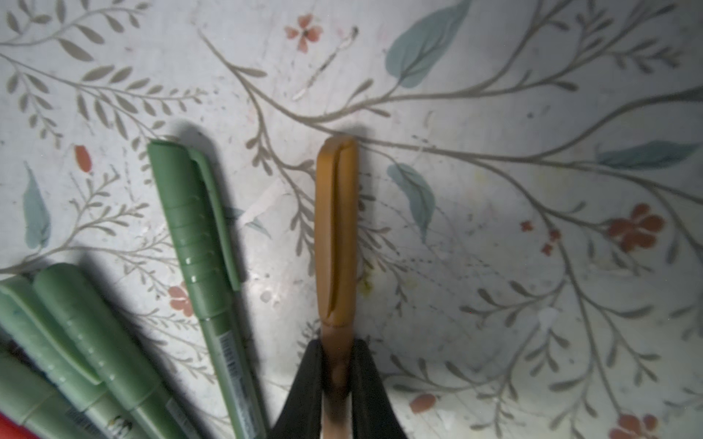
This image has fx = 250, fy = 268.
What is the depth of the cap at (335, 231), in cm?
7.7
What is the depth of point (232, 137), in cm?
8.7
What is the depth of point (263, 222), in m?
0.091
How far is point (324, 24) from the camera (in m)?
0.079
